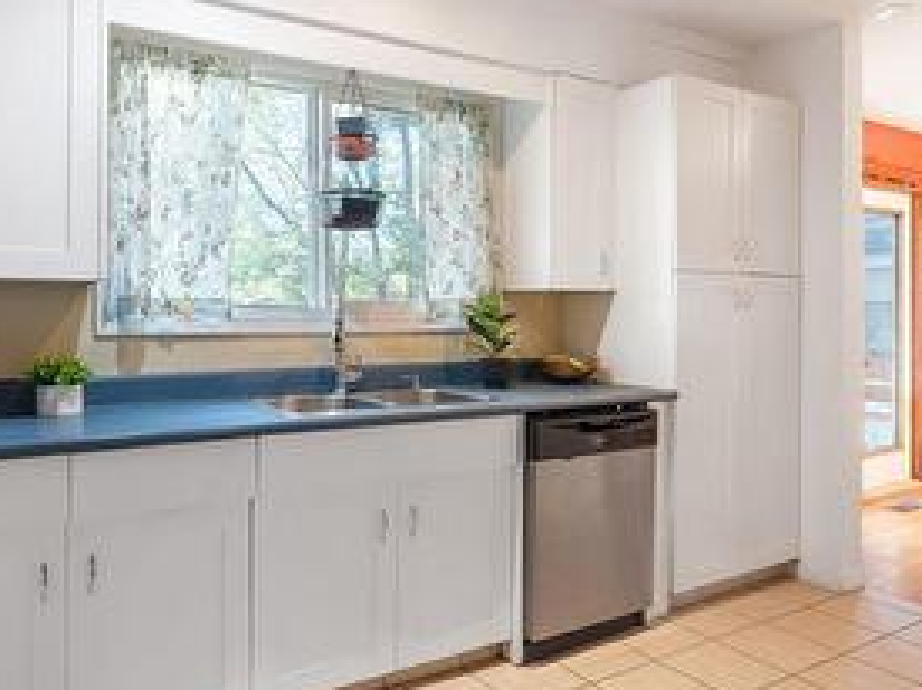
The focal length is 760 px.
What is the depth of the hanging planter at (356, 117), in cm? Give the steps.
Edges: (345, 73), (371, 159)
True size ≈ 31.9 cm
Apparent size = √((371 - 345)² + (159 - 73)²) = 90 px
Distance = focal length × true size / apparent size = 760 × 31.9 / 90 = 269.4 cm
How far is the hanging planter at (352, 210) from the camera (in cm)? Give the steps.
Edges: (323, 210), (381, 210)
True size ≈ 20.2 cm
Apparent size = 381 - 323 = 58 px
Distance = focal length × true size / apparent size = 760 × 20.2 / 58 = 264.7 cm
